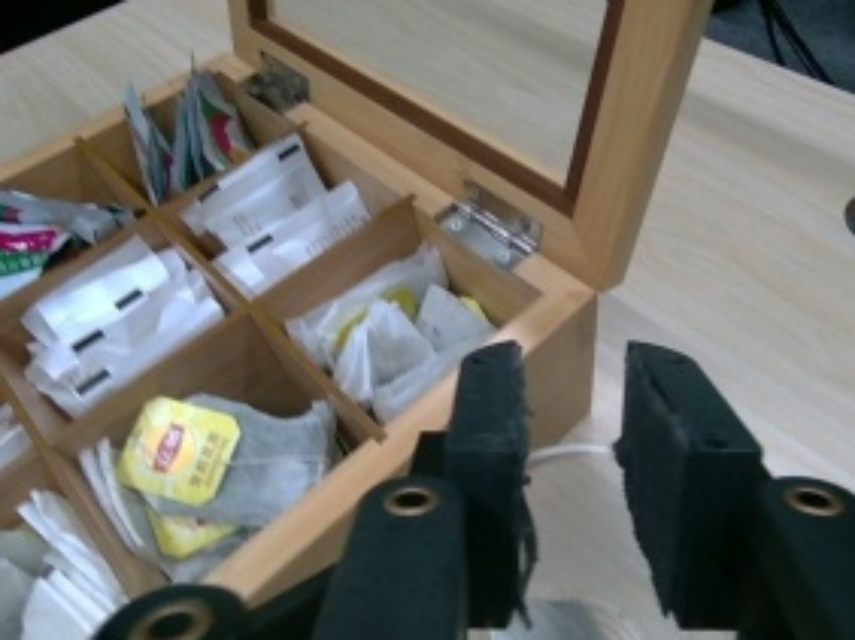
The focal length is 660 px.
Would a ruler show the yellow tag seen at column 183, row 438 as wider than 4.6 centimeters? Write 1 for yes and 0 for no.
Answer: 0
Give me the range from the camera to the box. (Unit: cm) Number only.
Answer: 22.0
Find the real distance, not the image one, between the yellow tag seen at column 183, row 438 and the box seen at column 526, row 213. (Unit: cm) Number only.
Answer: 12.9
